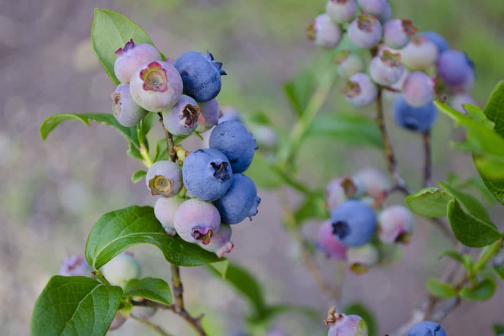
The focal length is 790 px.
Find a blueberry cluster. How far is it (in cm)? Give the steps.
Pixel: (199, 166)
Edge pixels: (150, 45), (229, 249)
Span in pixels = sqrt((229 - 150)**2 + (249 - 45)**2) = 219 px
True span ~ 5.9 cm
Depth = focal length * true span / span in pixels = 790 * 5.9 / 219 = 21.3 cm
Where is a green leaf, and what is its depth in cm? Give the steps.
Pixel: (138, 233)
Edge pixels: (91, 231), (214, 253)
Span in pixels = sqrt((214 - 91)**2 + (253 - 231)**2) = 125 px
True span ~ 3.5 cm
Depth = focal length * true span / span in pixels = 790 * 3.5 / 125 = 22.1 cm
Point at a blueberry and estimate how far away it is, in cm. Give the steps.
Pixel: (156, 86)
Edge pixels: (130, 89), (181, 83)
Span in pixels = sqrt((181 - 130)**2 + (89 - 83)**2) = 51 px
True span ~ 1.3 cm
Depth = focal length * true span / span in pixels = 790 * 1.3 / 51 = 20.1 cm
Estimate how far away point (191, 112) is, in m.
0.208
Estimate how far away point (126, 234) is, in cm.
22.2
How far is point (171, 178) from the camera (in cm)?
21.1
